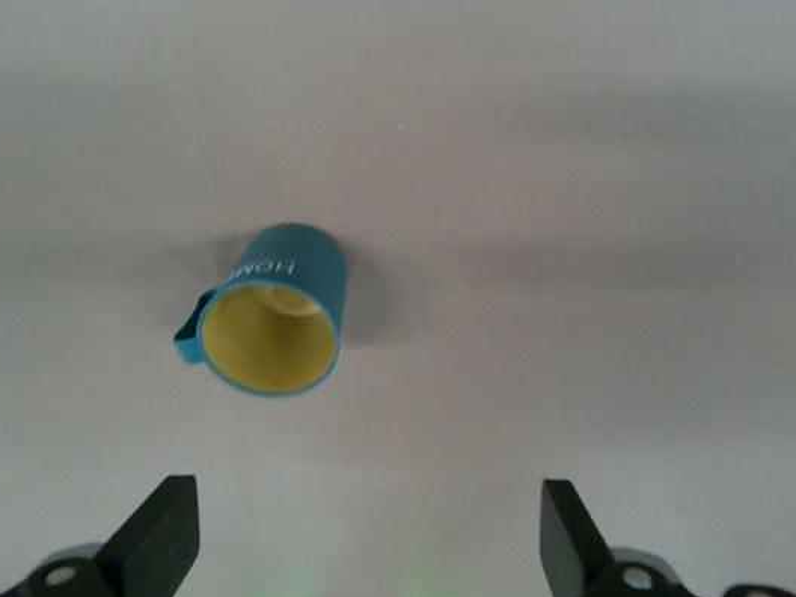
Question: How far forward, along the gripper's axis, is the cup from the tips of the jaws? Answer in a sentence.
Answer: The forward distance from the fingertips along the approach axis to the cup is 27.5 cm.

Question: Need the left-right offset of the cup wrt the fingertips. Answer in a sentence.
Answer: Compared with the fingertips, the cup sits off to the side by 8.9 cm left.

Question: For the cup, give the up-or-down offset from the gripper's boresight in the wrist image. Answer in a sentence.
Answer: In the gripper's frame, the cup sits relative to its pointing line, up or down, at 0.1 cm up.

